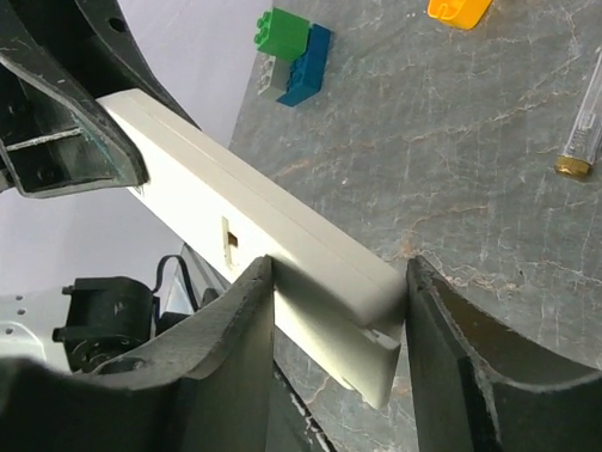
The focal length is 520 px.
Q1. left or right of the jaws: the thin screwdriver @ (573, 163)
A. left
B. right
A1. B

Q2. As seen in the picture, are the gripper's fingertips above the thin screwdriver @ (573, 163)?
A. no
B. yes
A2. A

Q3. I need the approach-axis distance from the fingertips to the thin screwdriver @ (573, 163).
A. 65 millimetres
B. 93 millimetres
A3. A

